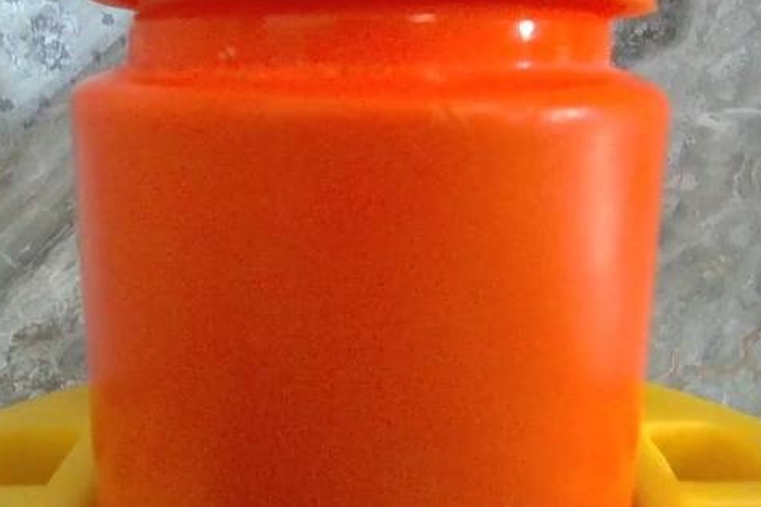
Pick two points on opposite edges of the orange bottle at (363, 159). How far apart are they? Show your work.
Actual span ≈ 4.9 cm
Endpoints: (78, 159), (663, 159)
Span in the image = 663 − 78 = 585 px
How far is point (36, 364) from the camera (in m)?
0.34
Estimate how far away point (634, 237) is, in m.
0.05
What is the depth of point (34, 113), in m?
0.53
